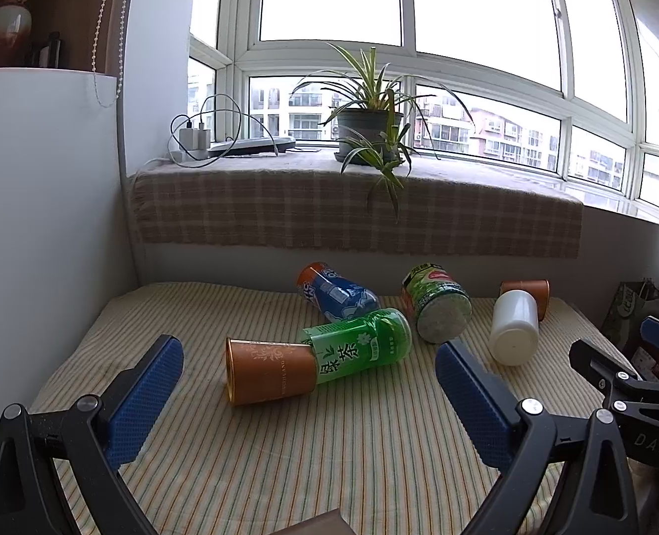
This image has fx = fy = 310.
- Find the distance between the spot at <430, 125> and the white jar seen at <513, 327>.
- 110.7 centimeters
- distance from camera to the spot at <456, 324>?
- 39.3 centimeters
- What is the depth value of the orange cup seen at <268, 370>?
- 27.4 centimeters
- Give a pixel on a green can, and its distance along the optical axis in cm.
- <437, 302>, 37.7 centimeters
- Who's closer to the camera, the blue bottle or the spot at <390, 269>?
- The blue bottle
- Pick the nearer of the spot at <399, 114> and the spot at <126, 321>.
- The spot at <126, 321>
